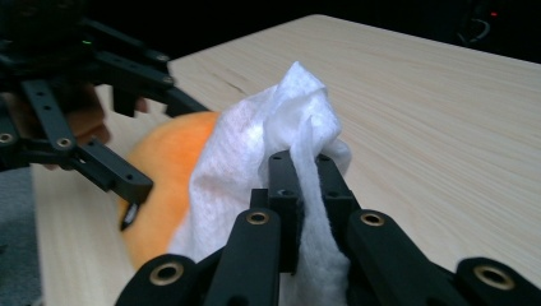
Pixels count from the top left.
How far away does the surface at 132,129 sit from the point where this was shot? 35.0 centimetres from the camera.
Does the surface at 508,121 appear closer to the camera than the surface at 518,227 in this picture? no
The surface at 468,148 is how far from the camera? Depth: 26.6 centimetres.
Work out which of the surface at 206,236 and the surface at 457,133 is closer to the camera. It looks like the surface at 206,236 is nearer.
So how far away from us is the surface at 345,33 in this picture? 53.2 centimetres, roughly.
